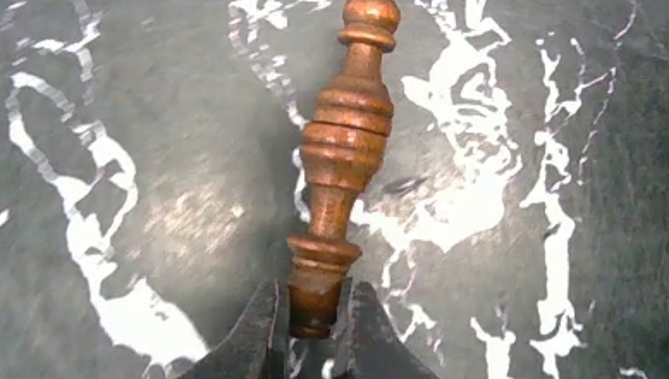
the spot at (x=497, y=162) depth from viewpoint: 18.5 cm
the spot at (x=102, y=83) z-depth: 18.2 cm
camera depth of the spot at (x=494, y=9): 18.5 cm
